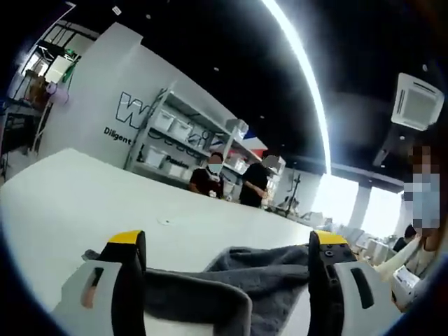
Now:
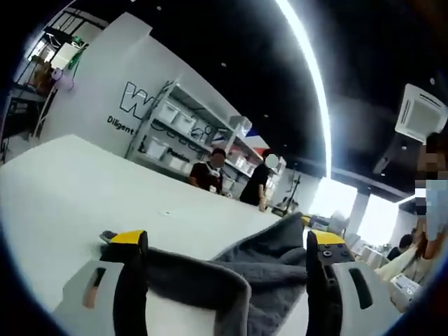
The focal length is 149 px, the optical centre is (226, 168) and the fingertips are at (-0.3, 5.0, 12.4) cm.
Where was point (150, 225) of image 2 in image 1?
[148, 234]
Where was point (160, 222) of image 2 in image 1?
[159, 230]
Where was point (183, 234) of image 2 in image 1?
[181, 241]
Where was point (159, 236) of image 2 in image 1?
[158, 246]
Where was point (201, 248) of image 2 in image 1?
[198, 252]
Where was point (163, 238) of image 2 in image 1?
[161, 247]
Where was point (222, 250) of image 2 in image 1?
[216, 257]
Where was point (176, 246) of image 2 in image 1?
[174, 254]
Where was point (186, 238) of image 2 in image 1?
[185, 245]
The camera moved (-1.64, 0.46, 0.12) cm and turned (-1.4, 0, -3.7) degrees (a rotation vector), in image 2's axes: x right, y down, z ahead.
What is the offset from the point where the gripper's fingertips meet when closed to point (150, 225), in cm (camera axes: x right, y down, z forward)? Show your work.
In image 1: (148, 234)
Lens distortion: too large to triangulate
Depth by eye ≈ 28.0 cm
Right of the camera ≈ -16.9 cm
Down from the camera ≈ 12.6 cm
Offset = (right, down, depth) − fingertips = (-16.9, 12.6, 28.0) − (-0.3, 5.0, 12.4) = (-16.6, 7.6, 15.6) cm
Between the fingers? no
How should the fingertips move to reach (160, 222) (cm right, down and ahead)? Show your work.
In image 1: (159, 230)
Lens distortion: too large to triangulate
Depth by eye ≈ 32.2 cm
Right of the camera ≈ -16.2 cm
Down from the camera ≈ 13.3 cm
Offset = (right, down, depth) − fingertips = (-16.2, 13.3, 32.2) − (-0.3, 5.0, 12.4) = (-15.9, 8.3, 19.8) cm
Between the fingers? no
